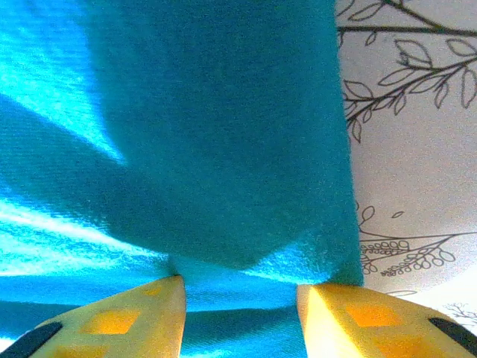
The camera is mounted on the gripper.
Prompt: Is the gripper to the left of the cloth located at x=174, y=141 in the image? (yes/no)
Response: No.

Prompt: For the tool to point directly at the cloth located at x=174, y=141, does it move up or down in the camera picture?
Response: Up.

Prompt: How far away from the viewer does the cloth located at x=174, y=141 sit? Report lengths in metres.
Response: About 0.061 m.

